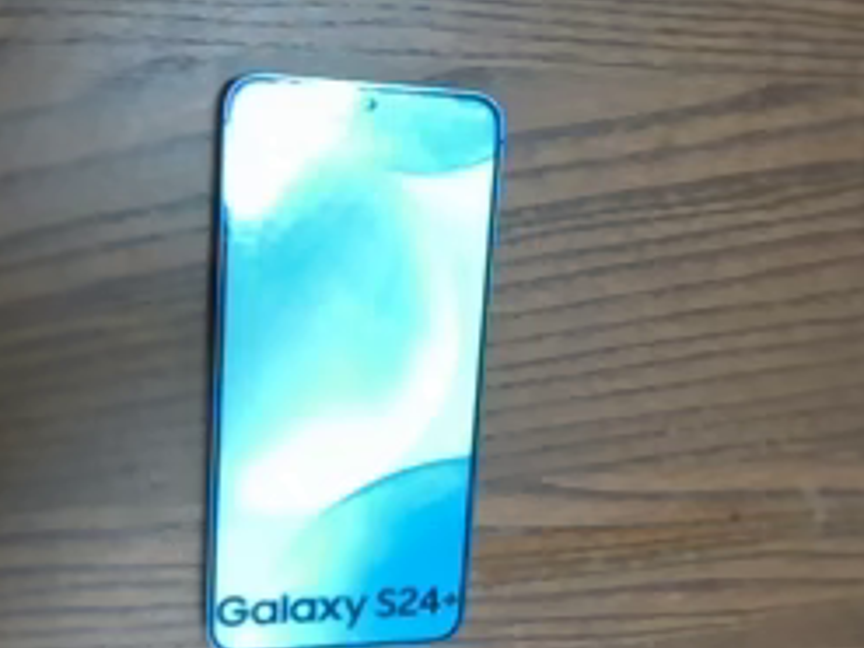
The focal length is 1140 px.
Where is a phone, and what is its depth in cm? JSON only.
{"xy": [355, 162], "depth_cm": 29.9}
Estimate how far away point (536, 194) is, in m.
0.326
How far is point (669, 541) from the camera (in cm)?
36.5
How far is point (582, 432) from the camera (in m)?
0.347
